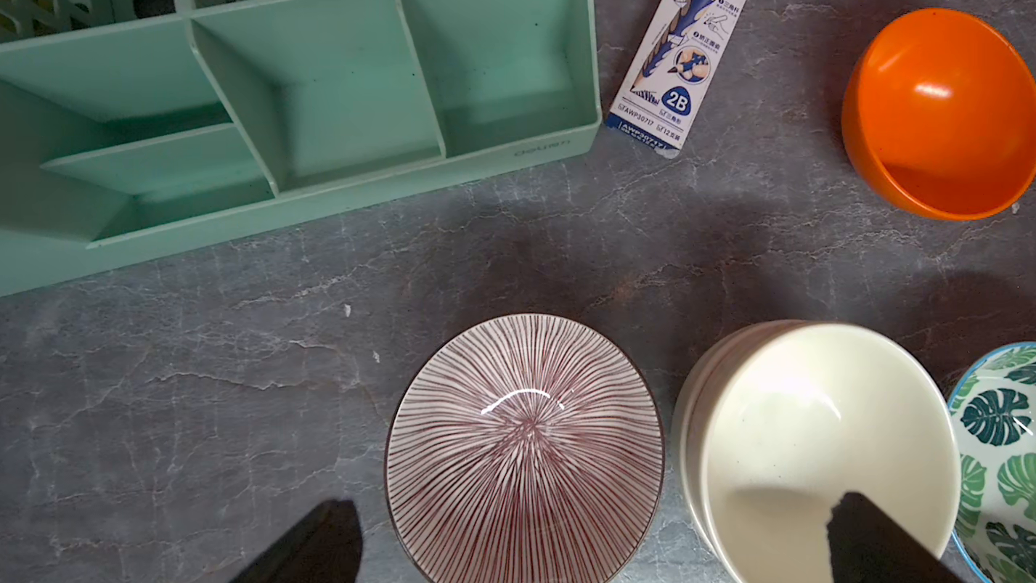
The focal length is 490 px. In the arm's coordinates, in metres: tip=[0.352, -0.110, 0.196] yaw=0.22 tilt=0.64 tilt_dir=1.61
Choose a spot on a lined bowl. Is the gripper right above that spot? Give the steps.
Lined bowl: pixel (525, 458)
Spot straight below the gripper: (553, 401)
Error right in the image ~ -0.014 m
Error up in the image ~ -0.026 m
Image right, in the arm's axes = (cos(yaw), sin(yaw)) = (cos(0.22), sin(0.22)) = (0.976, 0.218)
Image up, in the arm's axes = (-sin(yaw), cos(yaw)) = (-0.218, 0.976)
Move = error right * image right + error up * image up = -0.014 * (0.976, 0.218) + (-0.026) * (-0.218, 0.976) = (-0.008, -0.028) m
New position = tip + move = (0.352, -0.110) + (-0.008, -0.028) = (0.344, -0.138) m
Distance to move = sqrt((-0.008)**2 + (-0.028)**2) = 0.029 m
Lined up (within 0.02 m)? 0.029 >= 0.02, so no
